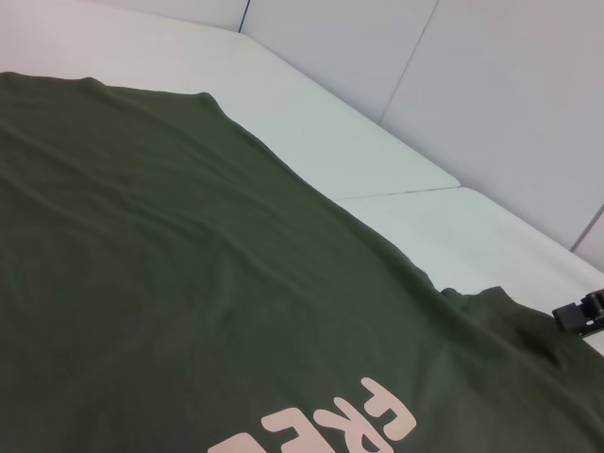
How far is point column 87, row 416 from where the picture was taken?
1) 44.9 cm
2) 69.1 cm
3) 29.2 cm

3)

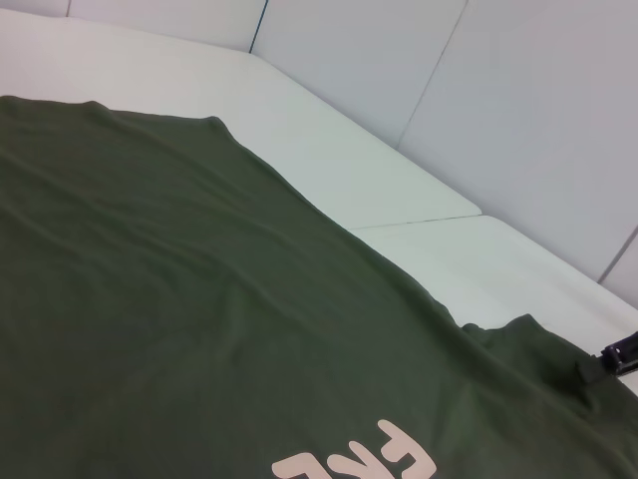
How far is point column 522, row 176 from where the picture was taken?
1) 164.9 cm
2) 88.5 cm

2)

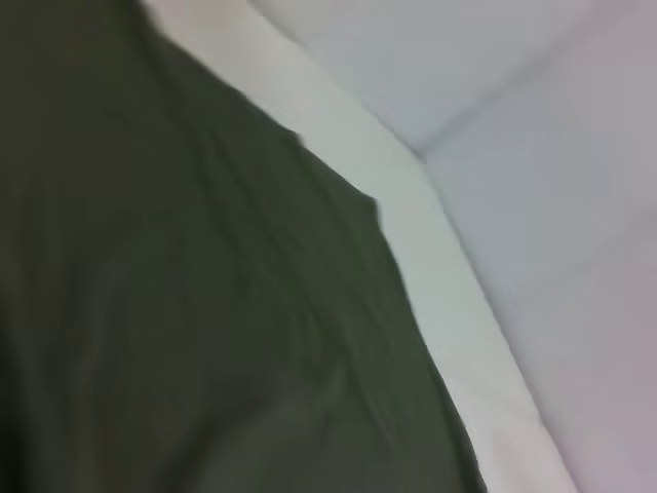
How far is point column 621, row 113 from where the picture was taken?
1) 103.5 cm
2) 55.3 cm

1)

